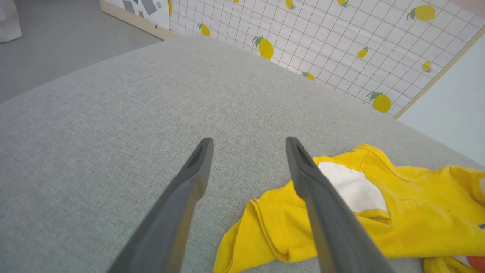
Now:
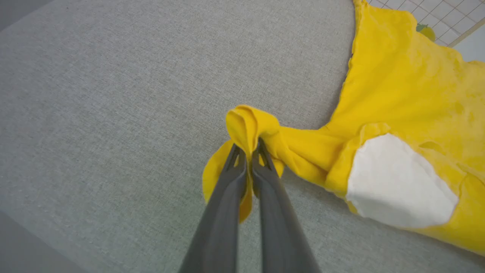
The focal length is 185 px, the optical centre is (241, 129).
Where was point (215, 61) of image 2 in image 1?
[174, 145]
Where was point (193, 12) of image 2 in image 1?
[161, 100]
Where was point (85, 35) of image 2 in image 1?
[57, 121]
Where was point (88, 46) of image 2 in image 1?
[57, 132]
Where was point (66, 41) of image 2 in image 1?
[38, 126]
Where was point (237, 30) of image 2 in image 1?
[198, 115]
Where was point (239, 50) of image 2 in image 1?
[198, 134]
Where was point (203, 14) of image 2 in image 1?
[170, 102]
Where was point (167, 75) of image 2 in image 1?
[126, 159]
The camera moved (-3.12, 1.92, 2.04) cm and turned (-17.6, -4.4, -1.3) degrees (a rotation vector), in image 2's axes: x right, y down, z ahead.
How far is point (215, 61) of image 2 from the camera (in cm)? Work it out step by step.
Match in image 1: (174, 145)
Lens distortion: small
Without the rotation = (174, 145) rotated by (17.6, 4.4, 1.3) degrees = (189, 86)
Parallax in x = 189 - 215 = -26 px
Pixels from centre = 189 - 241 = -52 px
Depth = (focal length · move right - pixels from centre · move ahead) / parallax = (185 · (-3.12) - (-52) · 2.04) / (-26) = (-577.2 - (-106.08)) / (-26) = -471.12 / (-26) = 18.1 cm
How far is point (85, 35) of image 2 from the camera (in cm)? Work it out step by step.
Match in image 1: (57, 121)
Lens distortion: too large to triangulate
Depth ≈ 17.1 cm
